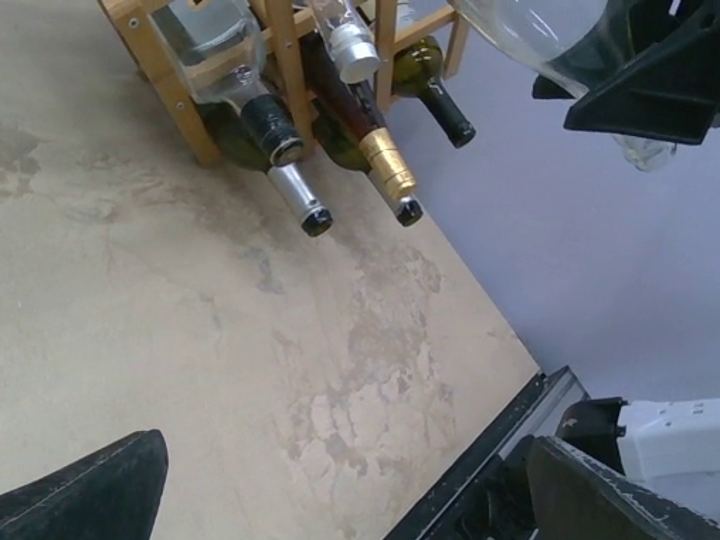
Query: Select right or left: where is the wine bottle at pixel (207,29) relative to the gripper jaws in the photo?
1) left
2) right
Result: 1) left
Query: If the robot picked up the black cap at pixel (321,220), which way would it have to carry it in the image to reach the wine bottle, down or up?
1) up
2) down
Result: 1) up
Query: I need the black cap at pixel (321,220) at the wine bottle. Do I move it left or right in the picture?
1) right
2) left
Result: 2) left
